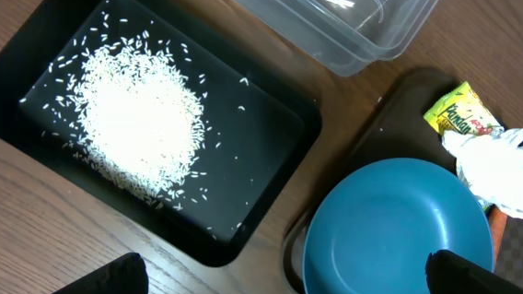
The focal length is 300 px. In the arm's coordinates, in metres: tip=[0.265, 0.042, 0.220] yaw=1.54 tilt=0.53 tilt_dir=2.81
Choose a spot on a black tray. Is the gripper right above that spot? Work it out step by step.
Black tray: pixel (267, 134)
Where the gripper would land: (248, 202)
Gap right in the image: about 0.021 m
Gap up in the image: about 0.074 m
Image right, in the arm's axes = (cos(yaw), sin(yaw)) = (cos(1.54), sin(1.54)) = (0.031, 1.000)
Image up, in the arm's axes = (-sin(yaw), cos(yaw)) = (-1.000, 0.031)
Move = gap right * image right + gap up * image up = 0.021 * (0.031, 1.000) + 0.074 * (-1.000, 0.031) = (-0.073, 0.023) m
Target = tip + move = (0.265, 0.042) + (-0.073, 0.023) = (0.192, 0.065) m
Length of the move = sqrt((-0.073)^2 + 0.023^2) = 0.077 m
Lined up (within 0.02 m)? 0.077 >= 0.02, so no
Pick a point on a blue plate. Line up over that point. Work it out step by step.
Blue plate: pixel (400, 212)
Where the gripper would land: (248, 202)
Gap right in the image: about 0.172 m
Gap up in the image: about -0.012 m
Image right, in the arm's axes = (cos(yaw), sin(yaw)) = (cos(1.54), sin(1.54)) = (0.031, 1.000)
Image up, in the arm's axes = (-sin(yaw), cos(yaw)) = (-1.000, 0.031)
Move = gap right * image right + gap up * image up = 0.172 * (0.031, 1.000) + (-0.012) * (-1.000, 0.031) = (0.017, 0.172) m
Target = tip + move = (0.265, 0.042) + (0.017, 0.172) = (0.282, 0.214) m
Length of the move = sqrt(0.017^2 + 0.172^2) = 0.173 m
Lined up to begin with (within 0.02 m)? 0.173 >= 0.02, so no
